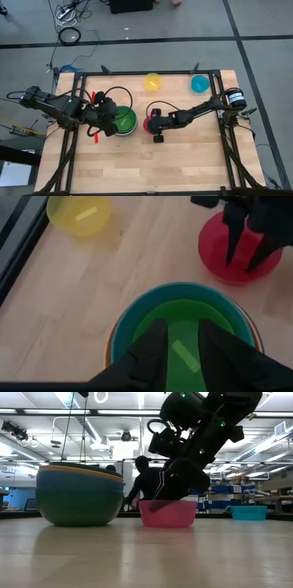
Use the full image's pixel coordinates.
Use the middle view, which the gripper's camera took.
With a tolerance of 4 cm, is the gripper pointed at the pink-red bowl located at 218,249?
no
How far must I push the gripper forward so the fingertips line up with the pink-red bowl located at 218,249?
That'd be 30.4 cm.
